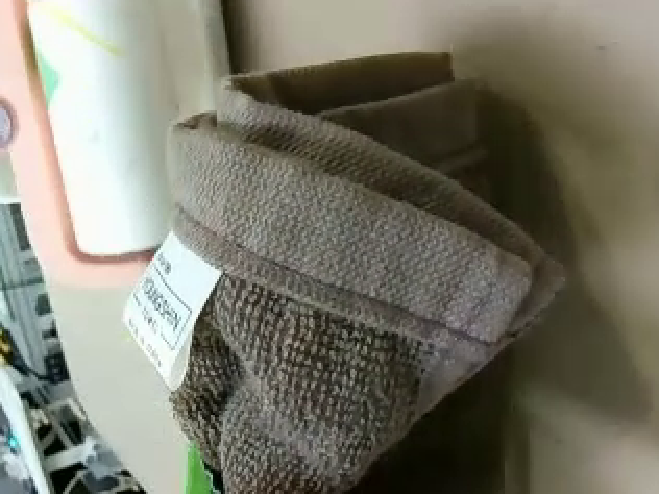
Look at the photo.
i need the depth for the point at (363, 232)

11.2 centimetres

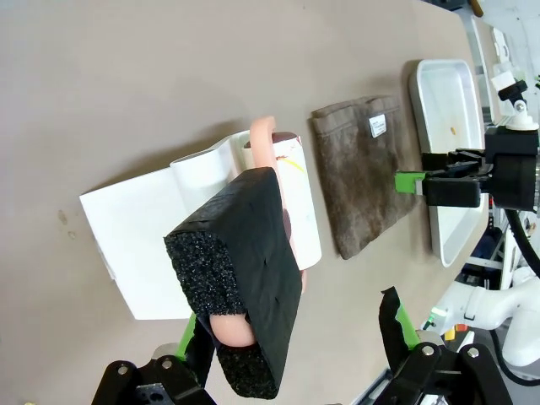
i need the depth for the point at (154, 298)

19.7 centimetres

